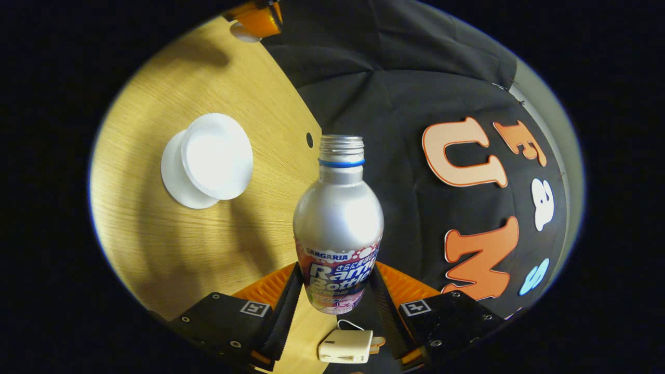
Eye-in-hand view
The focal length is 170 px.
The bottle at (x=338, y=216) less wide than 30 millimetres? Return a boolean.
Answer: False
